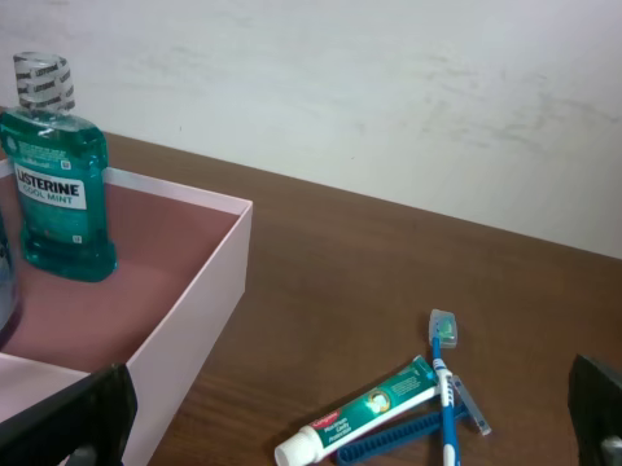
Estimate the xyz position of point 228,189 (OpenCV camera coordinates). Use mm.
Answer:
(-110, -59, 579)

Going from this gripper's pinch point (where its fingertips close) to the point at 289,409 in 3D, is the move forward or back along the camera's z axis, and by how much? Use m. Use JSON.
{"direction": "forward", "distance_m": 0.196}

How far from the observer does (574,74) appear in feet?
1.638

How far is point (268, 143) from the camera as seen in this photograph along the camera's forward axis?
63.4 centimetres

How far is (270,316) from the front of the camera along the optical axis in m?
0.370

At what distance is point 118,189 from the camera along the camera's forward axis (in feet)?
1.186

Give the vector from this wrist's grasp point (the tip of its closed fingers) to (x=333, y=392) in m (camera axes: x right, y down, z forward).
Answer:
(0.012, 0.083, 0.213)

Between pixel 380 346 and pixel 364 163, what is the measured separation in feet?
1.067

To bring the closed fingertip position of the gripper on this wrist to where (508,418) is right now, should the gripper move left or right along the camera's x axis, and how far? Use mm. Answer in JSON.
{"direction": "right", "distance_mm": 145}

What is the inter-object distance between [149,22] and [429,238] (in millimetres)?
486

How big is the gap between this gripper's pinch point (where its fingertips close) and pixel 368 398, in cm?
20.7

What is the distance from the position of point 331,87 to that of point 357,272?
27.3cm

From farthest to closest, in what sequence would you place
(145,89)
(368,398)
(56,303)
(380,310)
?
(145,89) > (380,310) > (56,303) > (368,398)

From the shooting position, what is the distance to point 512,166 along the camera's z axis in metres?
0.569

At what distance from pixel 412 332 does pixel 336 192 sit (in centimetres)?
29.7

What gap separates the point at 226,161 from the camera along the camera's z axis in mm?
664

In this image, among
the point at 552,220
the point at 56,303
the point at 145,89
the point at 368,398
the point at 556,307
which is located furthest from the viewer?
the point at 145,89

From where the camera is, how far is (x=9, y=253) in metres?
0.300

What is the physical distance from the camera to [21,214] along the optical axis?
363mm

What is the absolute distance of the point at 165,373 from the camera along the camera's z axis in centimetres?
23.6

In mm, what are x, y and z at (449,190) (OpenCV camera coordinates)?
(203, -62, 605)

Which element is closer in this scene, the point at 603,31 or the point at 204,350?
the point at 204,350

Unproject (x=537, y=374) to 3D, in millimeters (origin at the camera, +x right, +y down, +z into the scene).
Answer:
(199, 125, 356)

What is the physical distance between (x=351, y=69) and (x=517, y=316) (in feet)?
1.217

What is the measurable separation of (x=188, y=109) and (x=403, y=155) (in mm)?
327

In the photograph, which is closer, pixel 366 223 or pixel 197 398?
pixel 197 398

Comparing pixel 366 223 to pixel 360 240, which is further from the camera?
pixel 366 223
